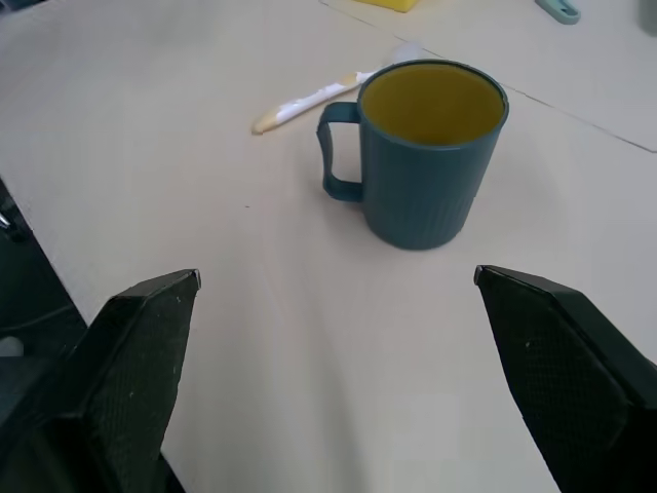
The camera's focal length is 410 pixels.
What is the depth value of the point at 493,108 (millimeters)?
Roughly 222 mm

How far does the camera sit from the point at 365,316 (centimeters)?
Roughly 25.1 cm

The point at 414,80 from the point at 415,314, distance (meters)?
Roughly 0.143 m

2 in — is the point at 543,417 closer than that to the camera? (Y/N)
N

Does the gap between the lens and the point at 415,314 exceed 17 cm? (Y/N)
Y

